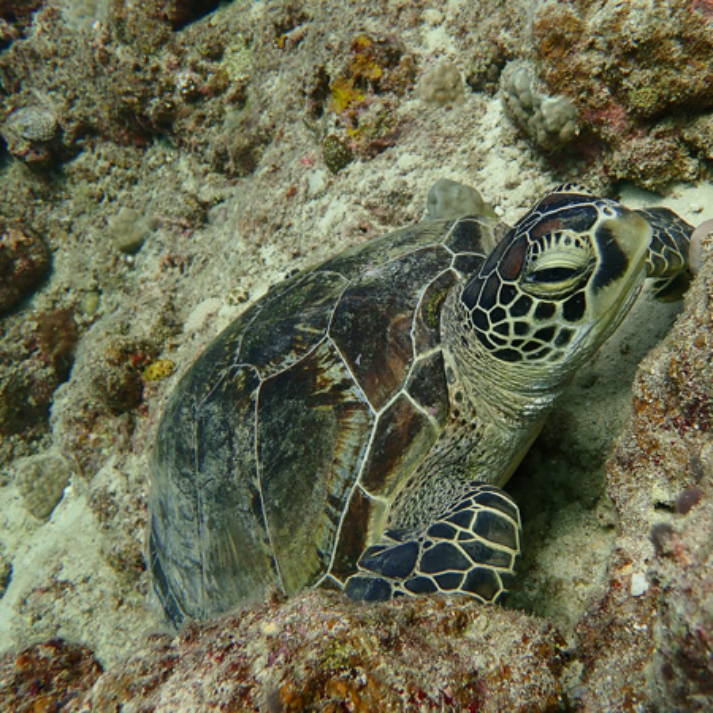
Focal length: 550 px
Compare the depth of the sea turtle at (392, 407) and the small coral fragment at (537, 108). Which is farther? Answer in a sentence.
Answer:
In this photo, of the sea turtle at (392, 407) and the small coral fragment at (537, 108), the more distant one is the small coral fragment.
